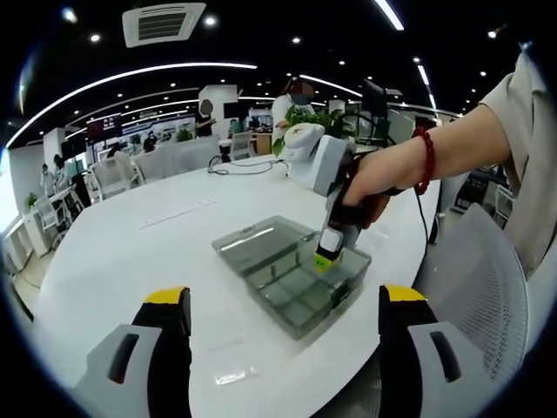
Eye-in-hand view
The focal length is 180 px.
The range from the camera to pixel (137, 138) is 167in.
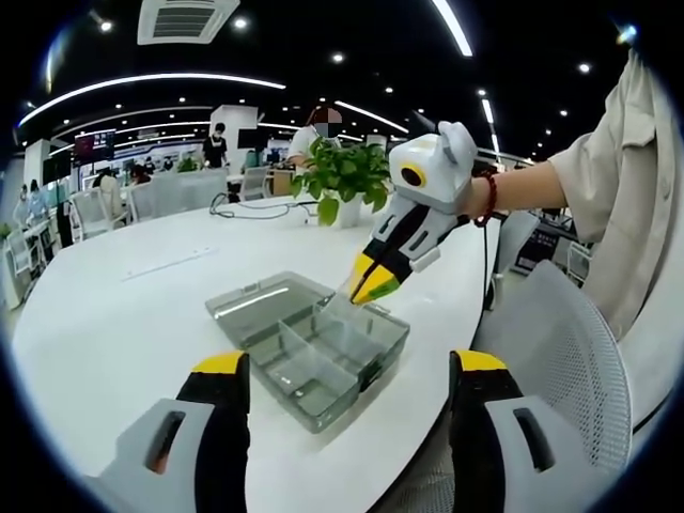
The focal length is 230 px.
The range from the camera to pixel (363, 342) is 9in.
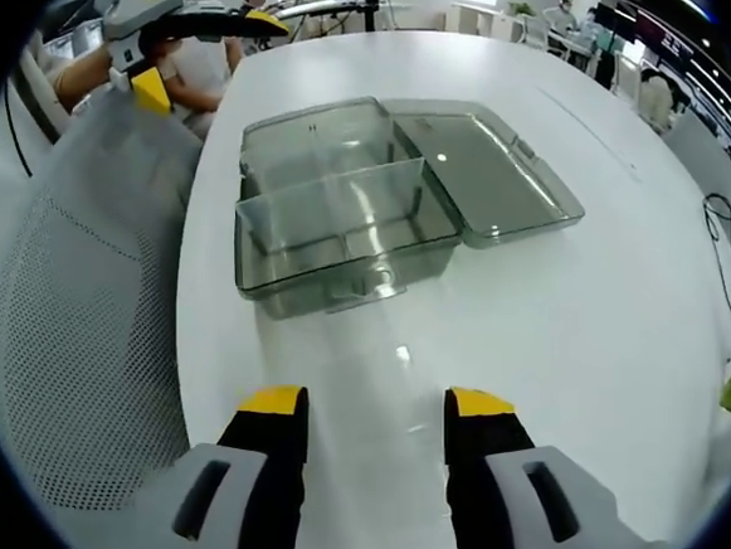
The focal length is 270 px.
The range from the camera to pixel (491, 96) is 12in.
